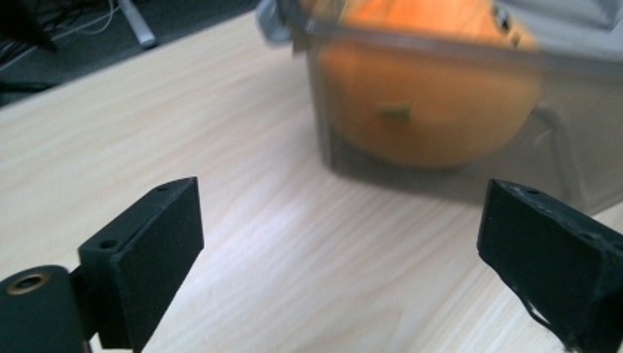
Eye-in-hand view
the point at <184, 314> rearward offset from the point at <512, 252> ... 11.3 cm
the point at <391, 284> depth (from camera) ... 20.0 cm
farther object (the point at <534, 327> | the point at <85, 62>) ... the point at <85, 62>
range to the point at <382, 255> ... 21.1 cm
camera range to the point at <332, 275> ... 20.4 cm
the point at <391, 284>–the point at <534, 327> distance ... 8.3 cm
